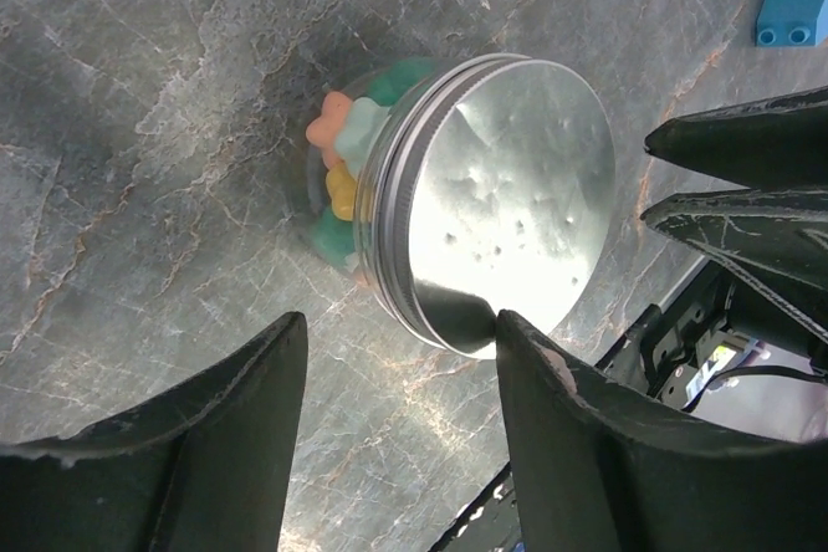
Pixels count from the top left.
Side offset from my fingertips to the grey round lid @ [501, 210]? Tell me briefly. Something like 0.027 m to the right.
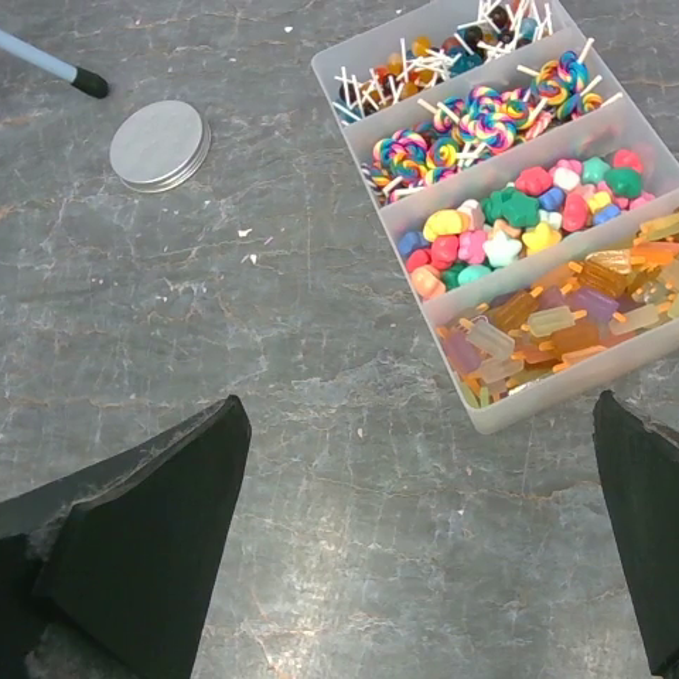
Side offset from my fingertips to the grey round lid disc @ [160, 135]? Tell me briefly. Something like 0.215 m to the left.
